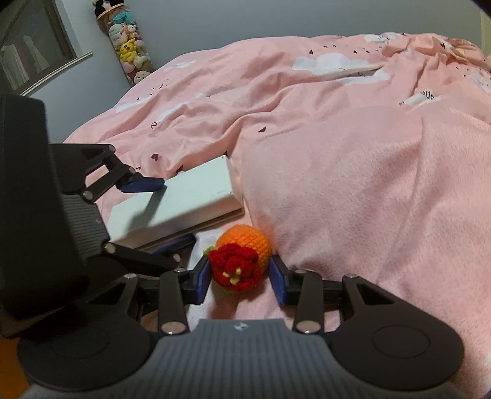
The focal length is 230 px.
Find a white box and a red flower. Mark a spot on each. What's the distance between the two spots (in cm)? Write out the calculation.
White box: pixel (202, 197), depth ≈ 19.7 cm
Red flower: pixel (236, 270), depth ≈ 12.7 cm
Gap across the image ≈ 5.5 cm
Depth gap = 19.7 − 12.7 = 7.0 cm
Straight-line distance = √(gap across the image² + depth gap²) = √(5.5² + 7.0²) = 8.9 cm
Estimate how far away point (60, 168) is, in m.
0.118
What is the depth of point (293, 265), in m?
0.131
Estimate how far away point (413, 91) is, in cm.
33.0
